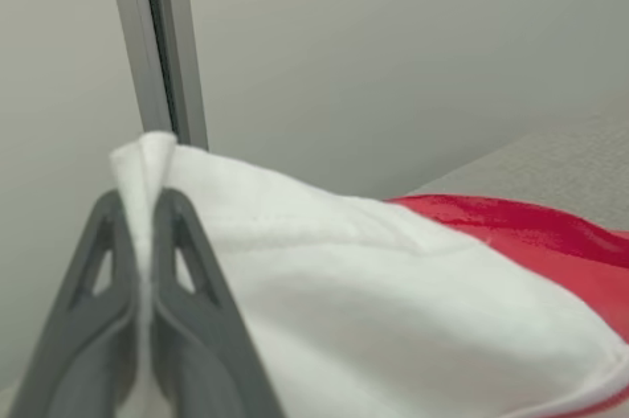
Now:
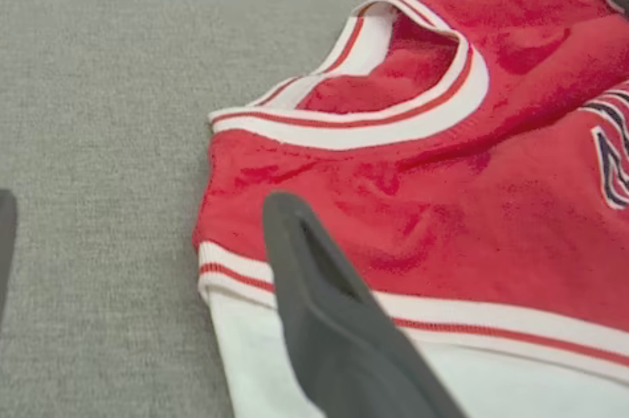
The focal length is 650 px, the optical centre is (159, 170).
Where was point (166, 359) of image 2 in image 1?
out of view
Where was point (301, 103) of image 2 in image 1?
out of view
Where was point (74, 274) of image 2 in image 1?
out of view
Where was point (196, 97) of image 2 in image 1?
out of view
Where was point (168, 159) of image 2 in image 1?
out of view
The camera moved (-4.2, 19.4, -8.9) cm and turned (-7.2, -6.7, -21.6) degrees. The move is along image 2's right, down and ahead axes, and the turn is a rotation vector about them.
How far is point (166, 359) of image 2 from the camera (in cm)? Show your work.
Match in image 1: out of view, so can't triangulate
Depth ≈ 17.8 cm
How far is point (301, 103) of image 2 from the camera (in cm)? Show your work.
Match in image 1: out of view, so can't triangulate
Depth ≈ 25.5 cm
